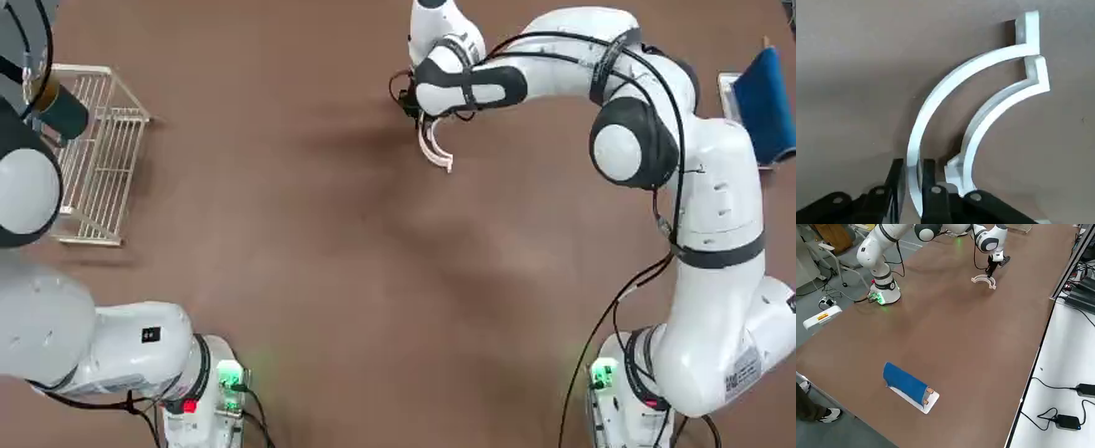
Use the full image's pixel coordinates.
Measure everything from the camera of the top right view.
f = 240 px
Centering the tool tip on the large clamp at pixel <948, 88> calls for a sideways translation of 21 mm to the right.
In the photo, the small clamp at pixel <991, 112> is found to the right of the gripper.
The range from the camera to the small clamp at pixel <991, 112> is 153 mm.
